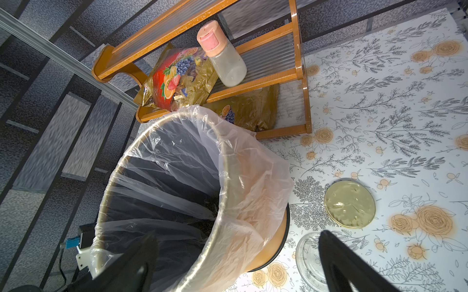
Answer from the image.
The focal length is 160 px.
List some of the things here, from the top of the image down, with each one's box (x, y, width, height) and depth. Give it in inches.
brown wooden shelf rack: [92, 0, 220, 139], 14.0 in
bottle with pink cap: [197, 20, 50, 67], 13.7 in
gold red snack bag: [134, 43, 84, 68], 15.8 in
trash bin with plastic bag: [89, 106, 204, 186], 17.1 in
gold round lid: [324, 180, 52, 48], 12.4 in

